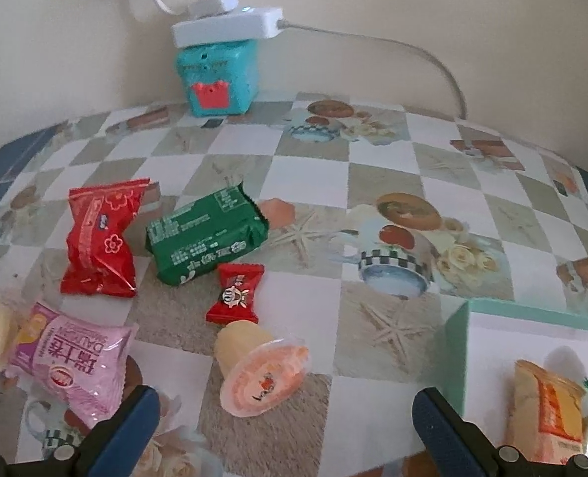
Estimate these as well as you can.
Between the jelly cup seen at [260, 372] and pixel [514, 360], what's closest to the camera? Return JSON.
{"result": "jelly cup seen at [260, 372]"}
Between the small red candy seen at [236, 293] and pixel [143, 123], what's closest to the camera? Return JSON.
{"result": "small red candy seen at [236, 293]"}
Between the mint box seen at [459, 340] and the teal tin seen at [218, 79], what's closest to the camera? Return JSON.
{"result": "mint box"}
Between pixel [317, 45] and pixel [495, 329], what's closest to the camera? Return JSON.
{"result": "pixel [495, 329]"}
Between pixel [493, 220] and pixel [194, 57], what's closest to the camera? Return JSON.
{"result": "pixel [493, 220]"}
Report the depth value at pixel [246, 300]. I need it in cm. Return JSON.
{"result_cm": 16.6}
